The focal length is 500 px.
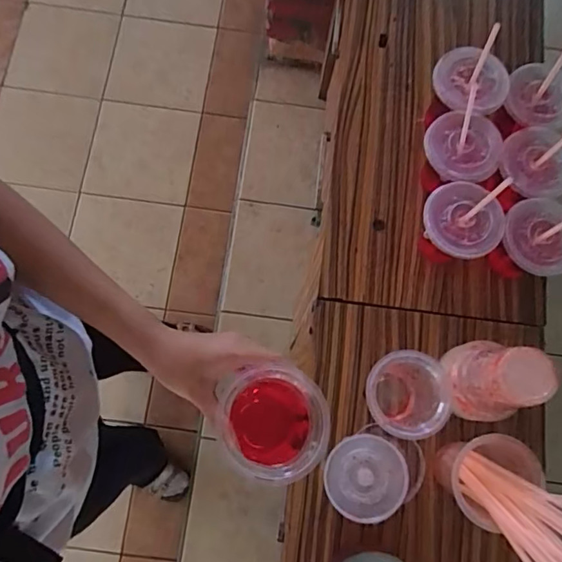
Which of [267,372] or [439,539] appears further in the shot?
[439,539]

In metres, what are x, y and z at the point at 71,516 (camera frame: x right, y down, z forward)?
(-0.182, 0.205, 0.436)

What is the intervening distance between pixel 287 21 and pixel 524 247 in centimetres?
94.7

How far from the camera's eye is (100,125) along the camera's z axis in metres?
1.465

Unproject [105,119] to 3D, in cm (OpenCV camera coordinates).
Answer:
(-51.5, -47.3, 147.1)

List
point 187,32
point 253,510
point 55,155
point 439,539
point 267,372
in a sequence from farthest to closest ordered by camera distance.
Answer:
1. point 187,32
2. point 55,155
3. point 253,510
4. point 439,539
5. point 267,372

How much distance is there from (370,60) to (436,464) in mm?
581

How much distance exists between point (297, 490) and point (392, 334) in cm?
22.8

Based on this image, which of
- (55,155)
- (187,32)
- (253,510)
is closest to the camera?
(253,510)

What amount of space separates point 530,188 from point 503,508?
36.4cm

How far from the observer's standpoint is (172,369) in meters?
0.408

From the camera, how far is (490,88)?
630mm

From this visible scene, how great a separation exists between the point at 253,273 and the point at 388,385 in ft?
2.479

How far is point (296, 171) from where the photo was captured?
1.384m

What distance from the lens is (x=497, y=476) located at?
0.517 metres

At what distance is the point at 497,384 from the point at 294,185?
3.199 feet

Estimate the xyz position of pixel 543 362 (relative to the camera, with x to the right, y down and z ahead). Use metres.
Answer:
(0.254, 0.079, 0.484)

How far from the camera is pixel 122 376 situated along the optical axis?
125.2 cm

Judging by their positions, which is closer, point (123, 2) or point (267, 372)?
point (267, 372)

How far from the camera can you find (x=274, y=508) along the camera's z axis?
1.133m

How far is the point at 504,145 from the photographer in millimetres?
616

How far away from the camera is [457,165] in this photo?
1.974ft
